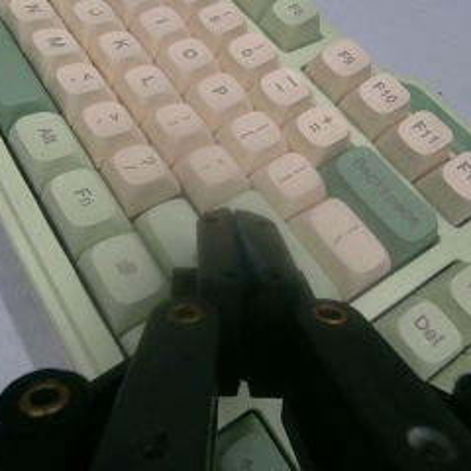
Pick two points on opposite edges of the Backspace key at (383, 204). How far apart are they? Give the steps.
True span ≈ 3.6 cm
Edges: (341, 155), (422, 251)
Apparent span = √((422 - 341)² + (251 - 155)²) = 126 px
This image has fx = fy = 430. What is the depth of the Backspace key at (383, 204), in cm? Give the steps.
Distance = focal length × true span / apparent span = 430 × 3.6 / 126 = 12.3 cm
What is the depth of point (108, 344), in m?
0.101
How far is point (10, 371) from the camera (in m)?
0.115
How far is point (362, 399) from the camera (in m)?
0.055
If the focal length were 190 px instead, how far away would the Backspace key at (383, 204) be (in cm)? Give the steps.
Distance = focal length × true span / apparent span = 190 × 3.6 / 126 = 5.4 cm
